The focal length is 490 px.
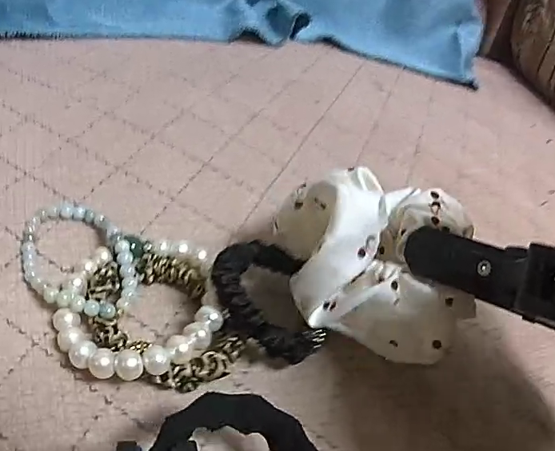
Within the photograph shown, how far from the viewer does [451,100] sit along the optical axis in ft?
1.45

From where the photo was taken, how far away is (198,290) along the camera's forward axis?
0.19 m

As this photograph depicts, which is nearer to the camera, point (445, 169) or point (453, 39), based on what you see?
point (445, 169)

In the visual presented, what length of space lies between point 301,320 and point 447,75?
1.265ft

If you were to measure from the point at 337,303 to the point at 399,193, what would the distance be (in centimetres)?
5.1

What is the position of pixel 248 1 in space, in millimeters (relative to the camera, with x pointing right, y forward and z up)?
(-17, 457, 225)

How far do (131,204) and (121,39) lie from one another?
0.20 metres

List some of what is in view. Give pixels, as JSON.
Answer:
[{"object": "thin black hair tie", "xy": [246, 310]}]

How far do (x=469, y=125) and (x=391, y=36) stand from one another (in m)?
0.15

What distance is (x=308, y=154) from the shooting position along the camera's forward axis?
0.29 meters

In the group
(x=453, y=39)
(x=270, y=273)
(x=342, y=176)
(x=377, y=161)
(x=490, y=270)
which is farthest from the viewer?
(x=453, y=39)

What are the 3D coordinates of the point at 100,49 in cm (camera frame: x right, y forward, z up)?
(-12.4, 34.0, 13.8)

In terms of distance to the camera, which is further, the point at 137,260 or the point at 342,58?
the point at 342,58

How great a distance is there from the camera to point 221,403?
13.3 cm

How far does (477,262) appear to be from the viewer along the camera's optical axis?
0.518ft

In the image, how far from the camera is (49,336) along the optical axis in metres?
0.16

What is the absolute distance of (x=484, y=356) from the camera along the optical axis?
216mm

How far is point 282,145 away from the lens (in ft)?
0.96
